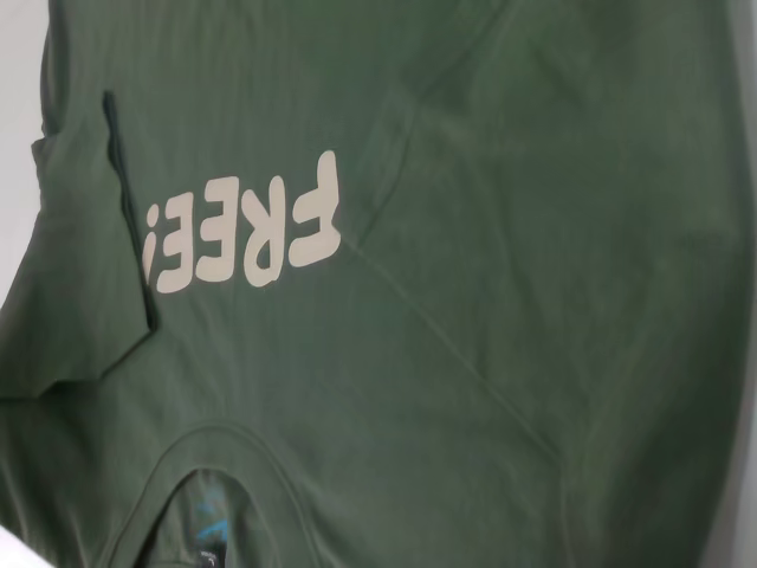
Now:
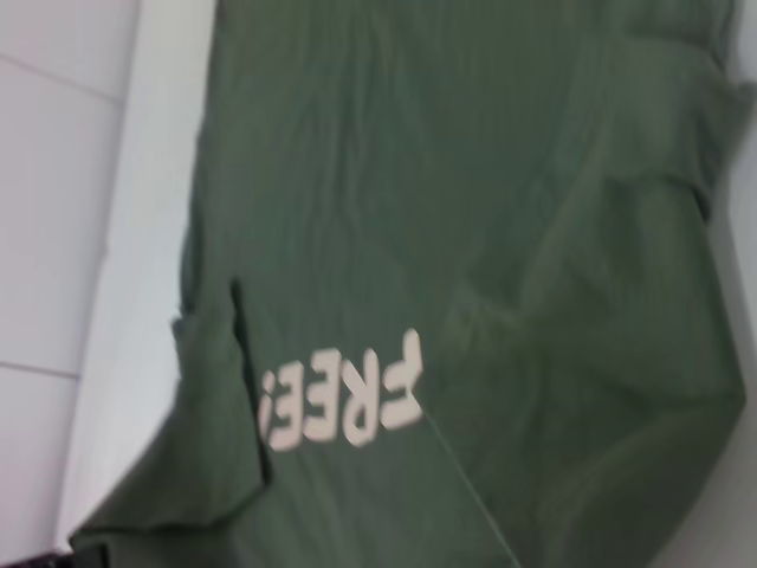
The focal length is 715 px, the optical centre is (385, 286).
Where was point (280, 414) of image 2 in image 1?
[168, 253]
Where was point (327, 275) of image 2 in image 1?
[221, 84]
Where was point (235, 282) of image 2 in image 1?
[108, 94]
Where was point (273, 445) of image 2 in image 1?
[160, 288]
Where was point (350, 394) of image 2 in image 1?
[252, 228]
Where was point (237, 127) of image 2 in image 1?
out of view
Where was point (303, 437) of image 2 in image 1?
[195, 278]
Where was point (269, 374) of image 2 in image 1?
[153, 208]
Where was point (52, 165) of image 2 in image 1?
out of view
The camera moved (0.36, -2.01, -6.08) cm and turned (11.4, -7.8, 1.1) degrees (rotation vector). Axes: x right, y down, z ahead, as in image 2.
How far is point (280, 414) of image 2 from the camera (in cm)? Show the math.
In image 1: (168, 253)
Lens distortion: small
Corrected for the turn = (168, 253) rotated by (-11.4, 7.8, -1.1) degrees = (270, 398)
Shift in y = 398 - 414 = -16 px
Pixels from centre = 398 - 286 = 112 px
Depth = (focal length * move down - pixels from centre * move ahead) / shift = (715 * (-2.01) - 112 * (-6.08)) / (-16) = (-1437.15 - (-680.96)) / (-16) = -756.19 / (-16) = 47.3 cm
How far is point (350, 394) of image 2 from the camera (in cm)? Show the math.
In image 1: (252, 228)
Lens distortion: small
Corrected for the turn = (252, 228) rotated by (-11.4, 7.8, -1.1) degrees = (351, 372)
Shift in y = 372 - 394 = -22 px
Pixels from centre = 372 - 286 = 86 px
Depth = (focal length * move down - pixels from centre * move ahead) / shift = (715 * (-2.01) - 86 * (-6.08)) / (-22) = (-1437.15 - (-522.88)) / (-22) = -914.27 / (-22) = 41.6 cm
